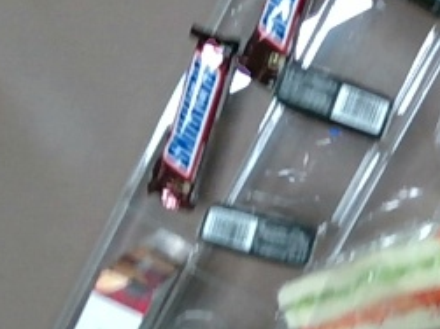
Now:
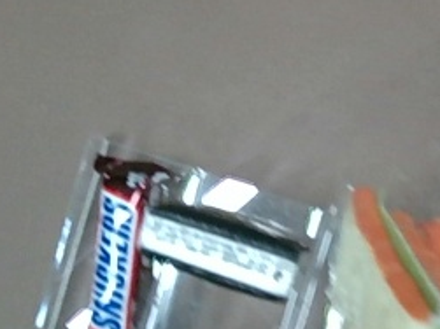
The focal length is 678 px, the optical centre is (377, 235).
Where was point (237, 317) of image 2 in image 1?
[365, 58]
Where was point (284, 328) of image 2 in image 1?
[401, 75]
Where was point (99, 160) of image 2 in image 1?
out of view
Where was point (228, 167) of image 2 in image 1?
out of view
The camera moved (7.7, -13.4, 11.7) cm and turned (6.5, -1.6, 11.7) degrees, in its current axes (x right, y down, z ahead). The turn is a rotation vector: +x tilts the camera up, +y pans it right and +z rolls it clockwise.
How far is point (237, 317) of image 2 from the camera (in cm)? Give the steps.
Match in image 1: (365, 58)
Lens distortion: small
Corrected for the turn = (365, 58) rotated by (-6.5, 1.6, -11.7) degrees = (357, 142)
Disparity in y = 142 - 317 = -175 px
Pixels from centre = 142 - 235 = -93 px
Depth = (focal length * move down - pixels from centre * move ahead) / disparity = (678 * (-13.4) - (-93) * 11.7) / (-175) = (-9085.2 - (-1088.1)) / (-175) = -7997.1 / (-175) = 45.7 cm
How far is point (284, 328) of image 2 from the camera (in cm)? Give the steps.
Match in image 1: (401, 75)
Lens distortion: small
Corrected for the turn = (401, 75) rotated by (-6.5, 1.6, -11.7) degrees = (395, 150)
Disparity in y = 150 - 328 = -178 px
Pixels from centre = 150 - 235 = -85 px
Depth = (focal length * move down - pixels from centre * move ahead) / disparity = (678 * (-13.4) - (-85) * 11.7) / (-178) = (-9085.2 - (-994.5)) / (-178) = -8090.7 / (-178) = 45.5 cm
